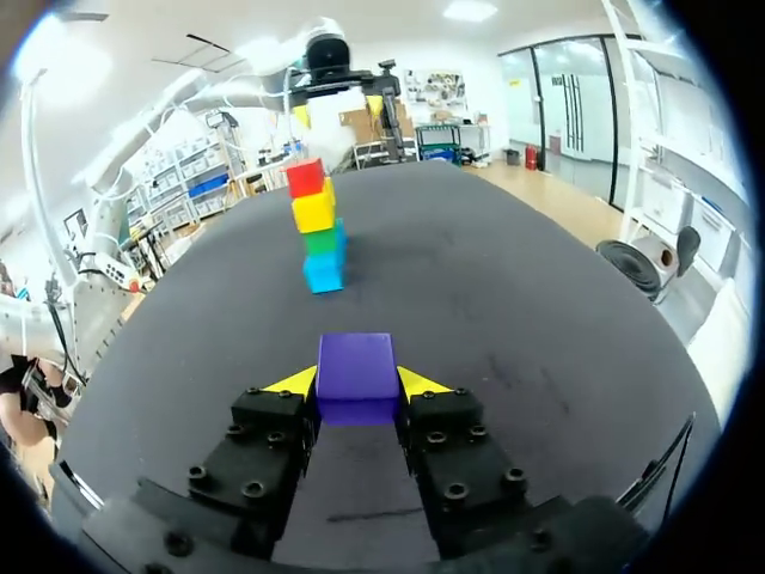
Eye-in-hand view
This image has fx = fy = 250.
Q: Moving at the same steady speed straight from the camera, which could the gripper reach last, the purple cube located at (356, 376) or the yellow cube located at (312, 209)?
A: The yellow cube.
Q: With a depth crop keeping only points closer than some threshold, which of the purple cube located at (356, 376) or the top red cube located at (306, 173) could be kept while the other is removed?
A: The purple cube.
